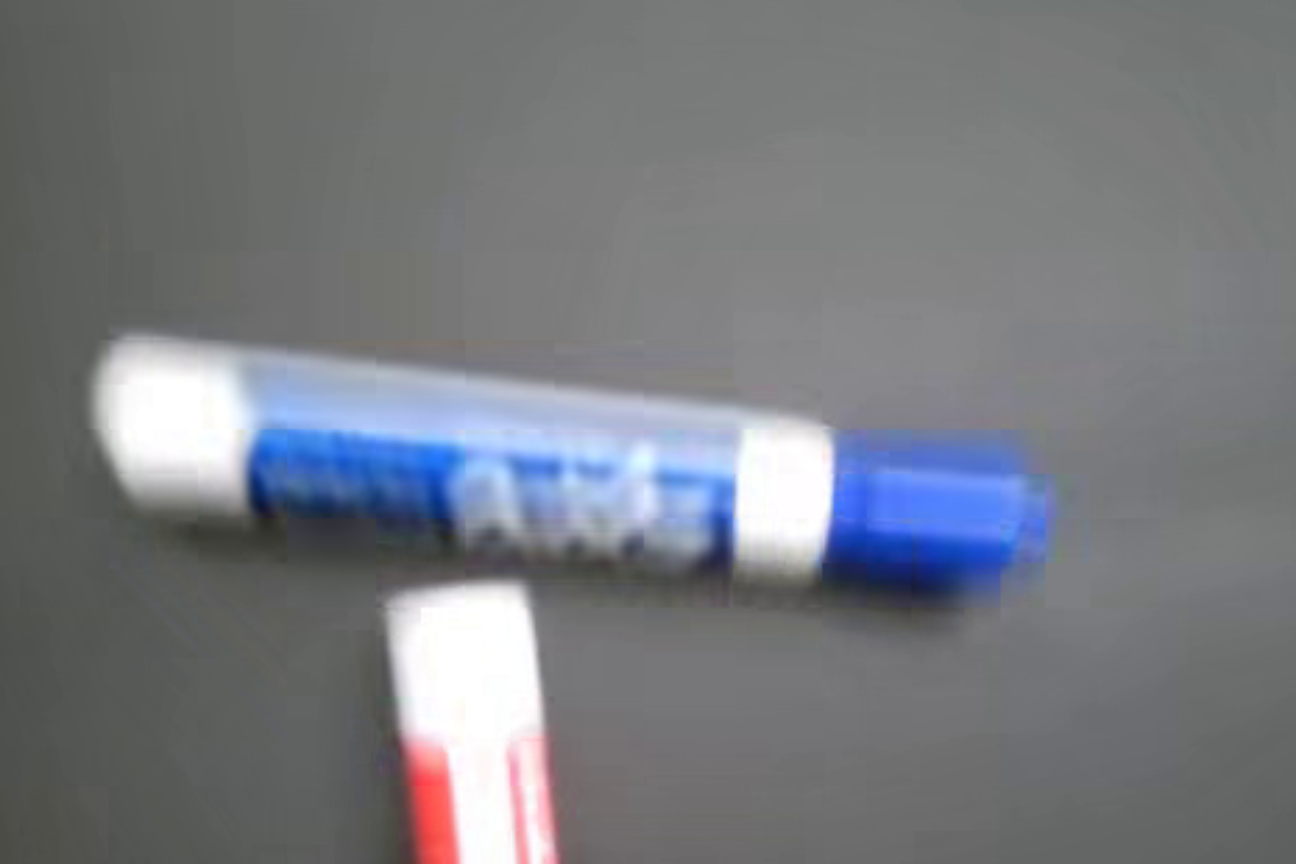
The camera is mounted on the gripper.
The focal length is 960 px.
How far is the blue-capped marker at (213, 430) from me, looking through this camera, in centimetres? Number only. 13.2
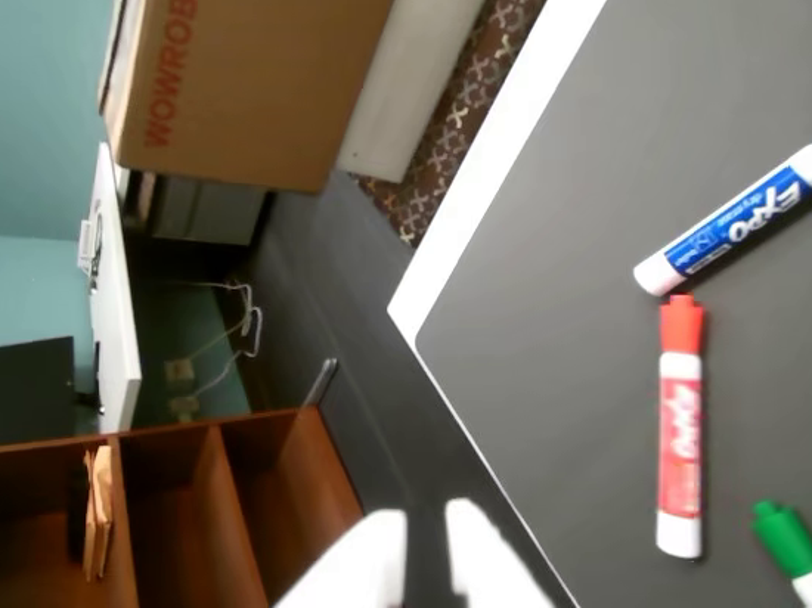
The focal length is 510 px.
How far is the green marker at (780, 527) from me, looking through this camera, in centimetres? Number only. 21.3
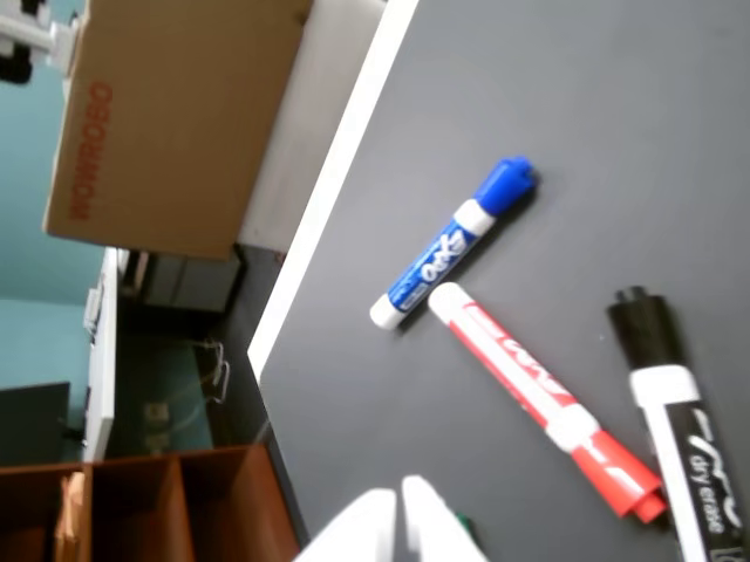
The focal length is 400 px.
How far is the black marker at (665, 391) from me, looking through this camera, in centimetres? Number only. 12.3
